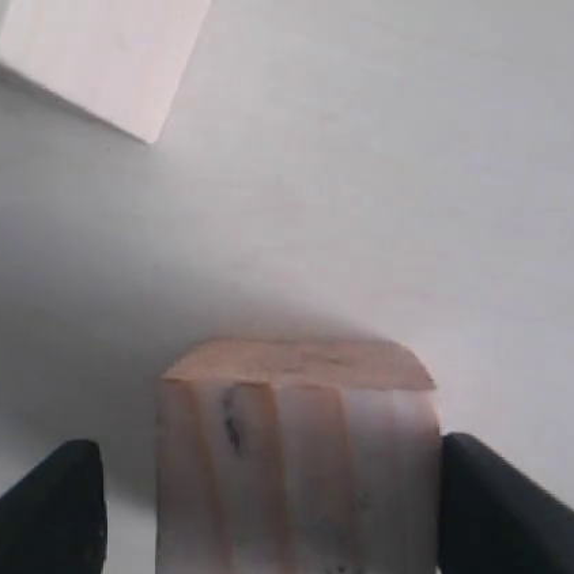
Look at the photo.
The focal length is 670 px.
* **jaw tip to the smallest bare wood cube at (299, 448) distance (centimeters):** 1
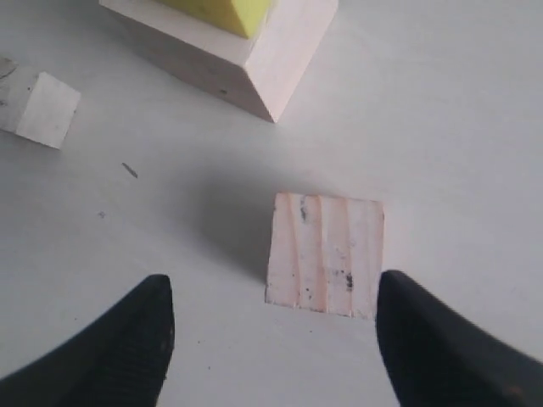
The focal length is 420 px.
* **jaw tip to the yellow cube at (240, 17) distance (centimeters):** 11
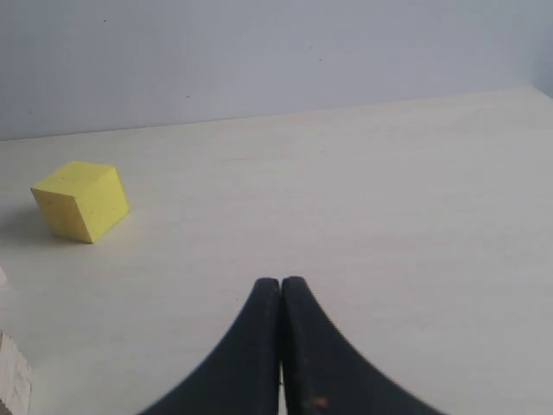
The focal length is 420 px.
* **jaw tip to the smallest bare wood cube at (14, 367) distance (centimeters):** 27
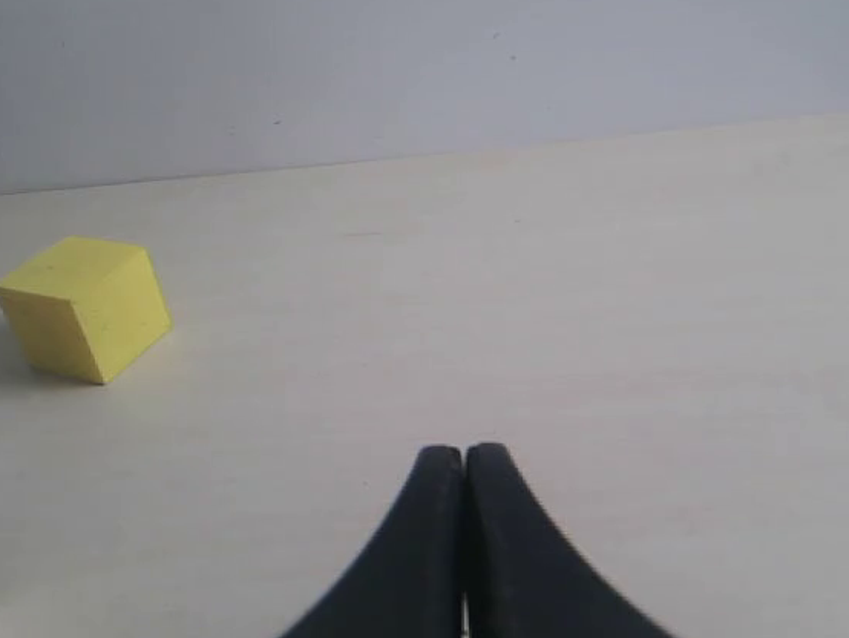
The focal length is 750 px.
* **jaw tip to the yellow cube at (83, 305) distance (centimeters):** 36
